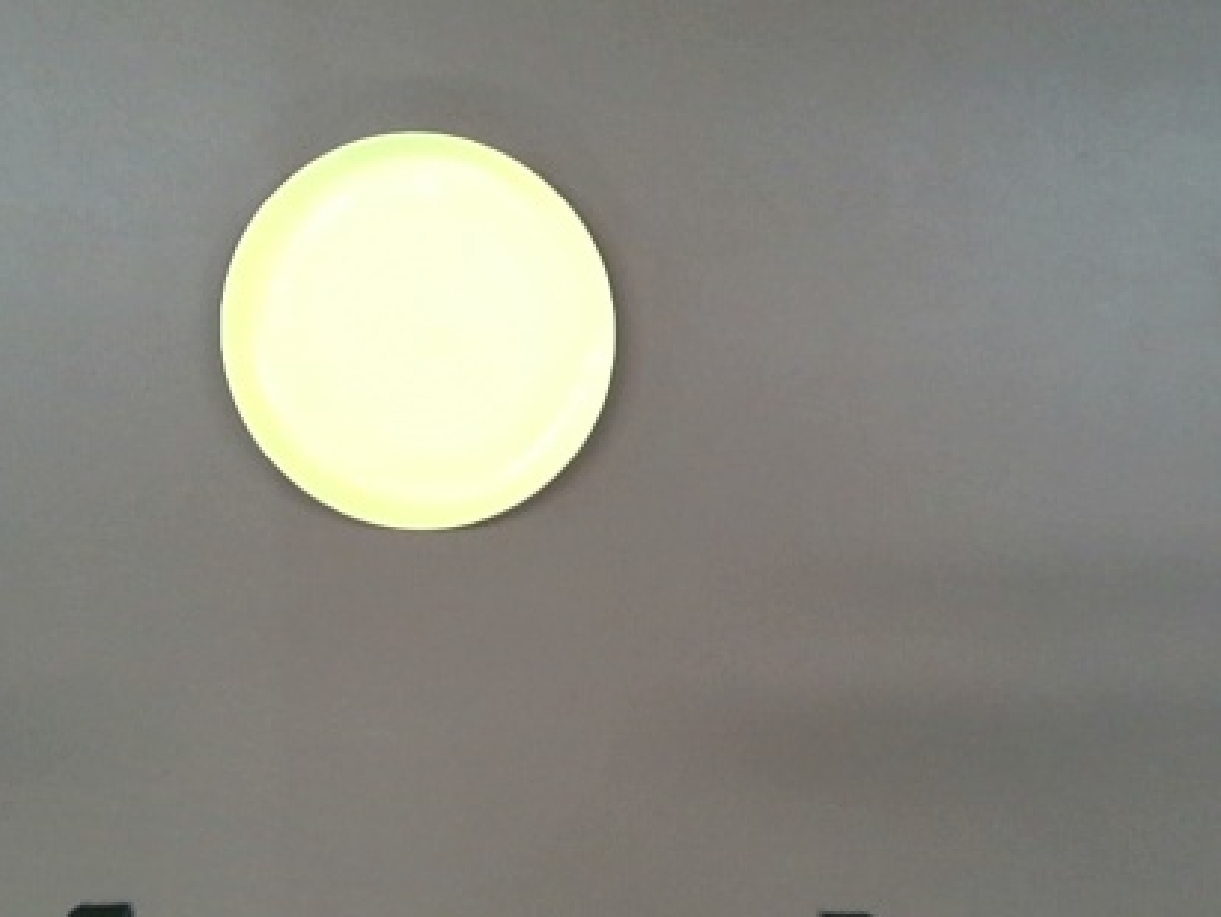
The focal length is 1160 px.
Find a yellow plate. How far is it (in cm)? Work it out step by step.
Position in the image: (415, 317)
Edge pixels: (277, 189), (557, 469)
Size in the image = √((557 − 277)² + (469 − 189)²) = 396 px
Physical size ≈ 18.5 cm
Distance from the camera = focal length × physical size ÷ size in the image = 1160 × 18.5 ÷ 396 = 54.2 cm
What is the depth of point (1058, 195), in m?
0.556
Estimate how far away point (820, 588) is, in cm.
58.6
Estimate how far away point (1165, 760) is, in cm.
60.6
